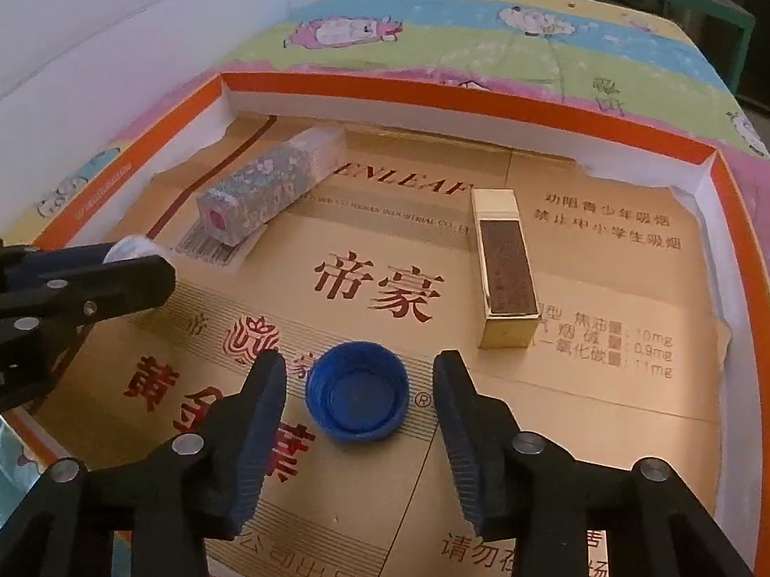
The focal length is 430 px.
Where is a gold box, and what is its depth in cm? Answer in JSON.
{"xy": [511, 314], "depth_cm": 12.3}
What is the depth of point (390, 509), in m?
0.11
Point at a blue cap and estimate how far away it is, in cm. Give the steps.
Location: (356, 393)
Endpoints: (306, 391), (408, 391)
Size in the image = 408 − 306 = 102 px
Real size ≈ 3.0 cm
Distance from the camera = focal length × real size ÷ size in the image = 430 × 3.0 ÷ 102 = 12.6 cm
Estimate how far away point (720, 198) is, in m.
0.15
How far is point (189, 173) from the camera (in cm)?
22.3
